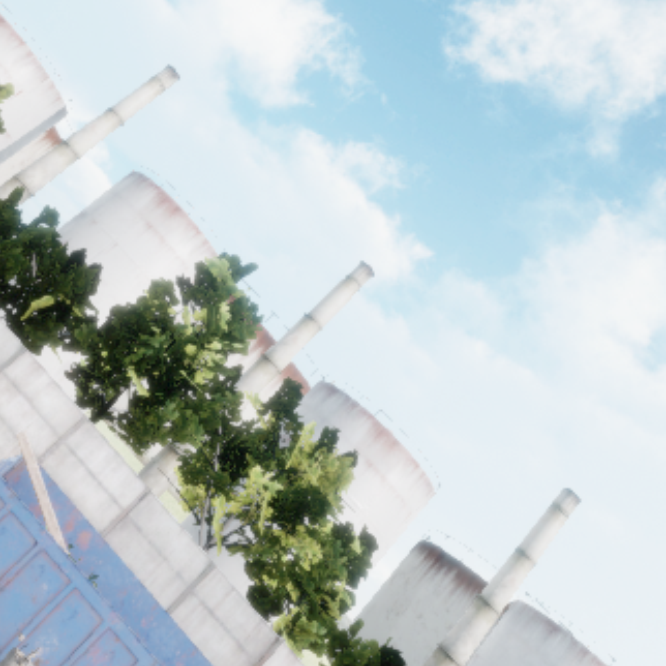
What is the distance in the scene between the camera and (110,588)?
1782 centimetres

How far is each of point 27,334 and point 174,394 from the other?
5.94 m

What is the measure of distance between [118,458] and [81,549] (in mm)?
3475

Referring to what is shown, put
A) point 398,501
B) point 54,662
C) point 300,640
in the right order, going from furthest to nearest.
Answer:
point 398,501, point 300,640, point 54,662

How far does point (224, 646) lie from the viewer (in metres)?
20.9

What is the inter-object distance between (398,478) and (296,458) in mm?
29253

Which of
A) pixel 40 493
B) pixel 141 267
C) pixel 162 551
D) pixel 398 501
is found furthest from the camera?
pixel 398 501

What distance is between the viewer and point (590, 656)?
57.2 m

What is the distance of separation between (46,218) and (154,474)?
27250mm

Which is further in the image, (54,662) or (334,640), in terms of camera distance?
(334,640)

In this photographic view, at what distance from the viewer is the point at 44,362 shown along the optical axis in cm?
4815

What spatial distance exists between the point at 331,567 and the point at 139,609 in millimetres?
8855

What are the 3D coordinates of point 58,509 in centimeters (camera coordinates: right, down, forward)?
(-724, 446, 1764)

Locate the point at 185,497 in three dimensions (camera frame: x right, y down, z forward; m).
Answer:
(-5.63, 5.84, 25.44)

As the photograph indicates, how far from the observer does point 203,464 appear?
25732mm

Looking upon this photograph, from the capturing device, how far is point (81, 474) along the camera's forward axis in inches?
803

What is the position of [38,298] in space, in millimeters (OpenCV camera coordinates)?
(-11239, -1361, 24193)

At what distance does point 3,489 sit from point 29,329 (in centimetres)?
1098

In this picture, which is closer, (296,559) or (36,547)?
(36,547)

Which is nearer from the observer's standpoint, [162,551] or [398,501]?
[162,551]

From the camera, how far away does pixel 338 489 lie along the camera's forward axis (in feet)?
88.7

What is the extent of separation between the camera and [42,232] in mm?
24880

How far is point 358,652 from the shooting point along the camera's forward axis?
27875 mm
